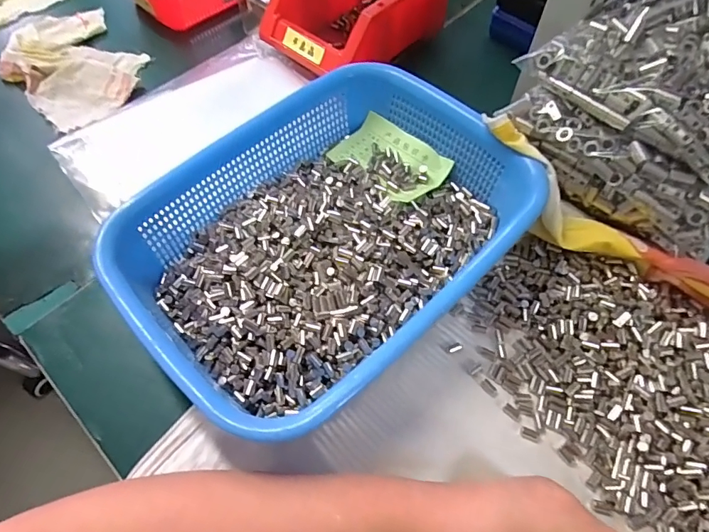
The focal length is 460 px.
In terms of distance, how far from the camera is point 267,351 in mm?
299

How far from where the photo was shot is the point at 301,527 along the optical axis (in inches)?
8.79

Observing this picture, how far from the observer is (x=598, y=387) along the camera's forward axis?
0.320 m

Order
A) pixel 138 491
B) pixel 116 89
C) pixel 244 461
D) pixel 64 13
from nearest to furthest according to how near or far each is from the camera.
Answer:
pixel 138 491 < pixel 244 461 < pixel 116 89 < pixel 64 13

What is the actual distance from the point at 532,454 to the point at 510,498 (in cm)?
8.7

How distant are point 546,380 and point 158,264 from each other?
0.297m

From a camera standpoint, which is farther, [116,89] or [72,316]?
[116,89]

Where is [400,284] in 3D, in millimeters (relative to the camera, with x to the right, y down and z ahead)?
(32, 13, 326)

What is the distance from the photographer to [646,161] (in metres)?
0.301

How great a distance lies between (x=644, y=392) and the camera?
0.312 metres

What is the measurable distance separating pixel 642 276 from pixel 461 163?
160 millimetres

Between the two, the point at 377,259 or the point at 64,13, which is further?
the point at 64,13

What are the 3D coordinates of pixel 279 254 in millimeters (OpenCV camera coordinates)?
(-55, -9, 333)

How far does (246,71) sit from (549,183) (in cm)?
31.6

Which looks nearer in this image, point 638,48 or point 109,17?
point 638,48

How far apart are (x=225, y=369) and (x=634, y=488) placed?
0.269m

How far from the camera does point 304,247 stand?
341 millimetres

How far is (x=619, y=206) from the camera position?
0.336 metres

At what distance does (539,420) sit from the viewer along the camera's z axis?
0.313m

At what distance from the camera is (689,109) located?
0.941 feet

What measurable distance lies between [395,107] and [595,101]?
155mm

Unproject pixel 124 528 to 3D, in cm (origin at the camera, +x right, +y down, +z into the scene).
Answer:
(-11.6, 13.2, 22.2)

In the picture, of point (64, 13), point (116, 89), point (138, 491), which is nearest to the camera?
point (138, 491)
